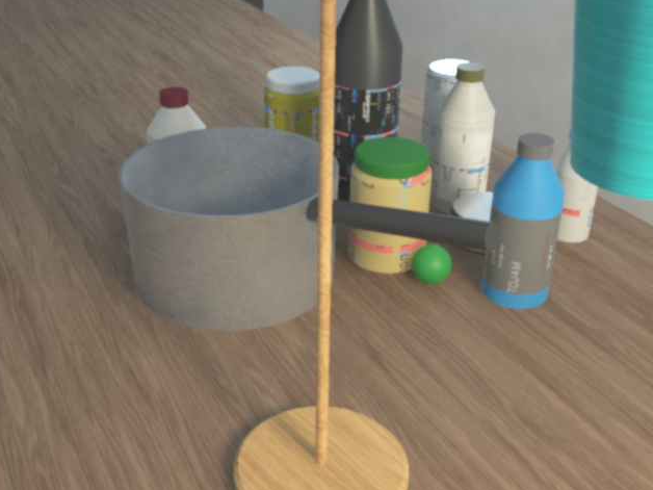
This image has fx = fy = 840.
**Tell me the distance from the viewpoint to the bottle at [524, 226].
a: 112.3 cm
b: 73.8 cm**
b

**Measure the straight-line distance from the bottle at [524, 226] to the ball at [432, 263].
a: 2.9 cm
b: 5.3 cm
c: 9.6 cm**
c

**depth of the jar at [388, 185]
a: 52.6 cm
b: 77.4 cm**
b

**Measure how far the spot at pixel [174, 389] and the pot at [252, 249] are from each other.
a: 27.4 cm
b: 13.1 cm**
b

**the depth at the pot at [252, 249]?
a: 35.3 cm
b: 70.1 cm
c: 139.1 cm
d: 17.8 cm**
b

